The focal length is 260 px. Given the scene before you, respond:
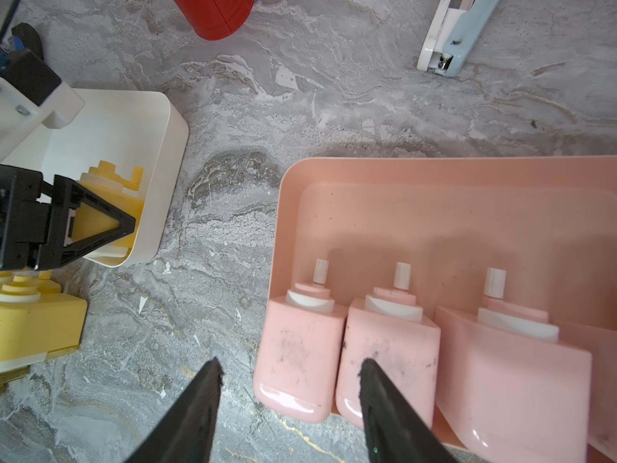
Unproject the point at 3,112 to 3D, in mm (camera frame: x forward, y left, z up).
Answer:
(170, 220, 80)

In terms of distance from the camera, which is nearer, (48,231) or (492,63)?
(48,231)

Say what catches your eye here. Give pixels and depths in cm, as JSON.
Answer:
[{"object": "pink tray", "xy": [457, 181], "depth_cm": 22.6}]

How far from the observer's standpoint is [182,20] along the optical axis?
33.8 centimetres

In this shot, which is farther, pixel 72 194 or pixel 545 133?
pixel 545 133

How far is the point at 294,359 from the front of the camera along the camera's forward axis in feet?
0.538

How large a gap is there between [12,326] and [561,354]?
0.432 metres

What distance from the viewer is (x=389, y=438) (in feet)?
0.236

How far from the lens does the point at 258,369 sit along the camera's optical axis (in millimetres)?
171

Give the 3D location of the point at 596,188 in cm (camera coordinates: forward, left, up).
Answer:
(21.1, -21.7, 3.1)

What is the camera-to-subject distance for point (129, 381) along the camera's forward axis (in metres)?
0.279

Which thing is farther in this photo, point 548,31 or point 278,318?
point 548,31

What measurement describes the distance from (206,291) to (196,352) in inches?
2.33

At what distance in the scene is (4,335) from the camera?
0.234m

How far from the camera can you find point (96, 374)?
0.952ft

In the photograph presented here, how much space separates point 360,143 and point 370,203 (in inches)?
2.32

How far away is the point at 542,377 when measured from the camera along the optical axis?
137 mm

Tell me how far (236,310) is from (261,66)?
259mm
